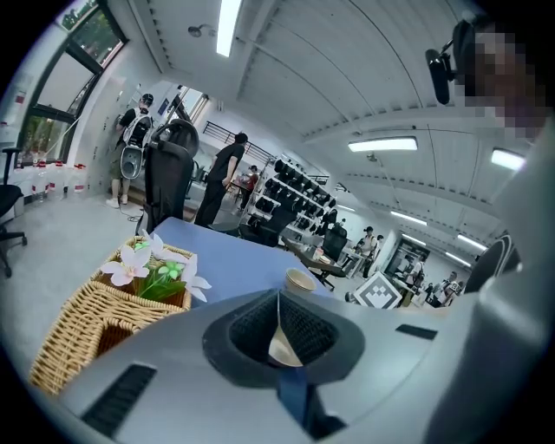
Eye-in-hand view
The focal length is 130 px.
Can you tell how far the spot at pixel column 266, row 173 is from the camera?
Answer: 270 centimeters
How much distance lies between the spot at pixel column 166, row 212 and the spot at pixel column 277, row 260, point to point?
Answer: 60 centimeters
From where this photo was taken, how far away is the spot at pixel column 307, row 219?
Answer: 334 centimeters
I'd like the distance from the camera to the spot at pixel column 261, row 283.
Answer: 40 centimeters
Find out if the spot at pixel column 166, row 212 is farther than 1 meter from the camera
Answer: no
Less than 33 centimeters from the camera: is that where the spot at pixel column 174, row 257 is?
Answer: yes
